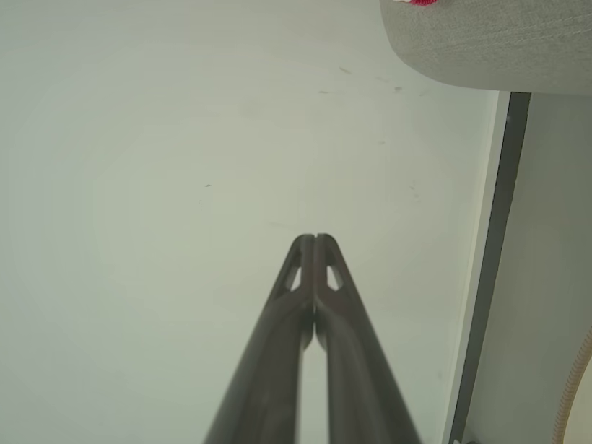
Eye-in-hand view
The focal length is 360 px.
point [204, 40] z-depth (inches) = 22.0
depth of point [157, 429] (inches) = 35.3
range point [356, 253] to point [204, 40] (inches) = 17.9
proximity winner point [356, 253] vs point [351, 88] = point [351, 88]
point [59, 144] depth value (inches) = 24.1
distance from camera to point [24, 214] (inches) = 25.8
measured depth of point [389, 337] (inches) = 31.4
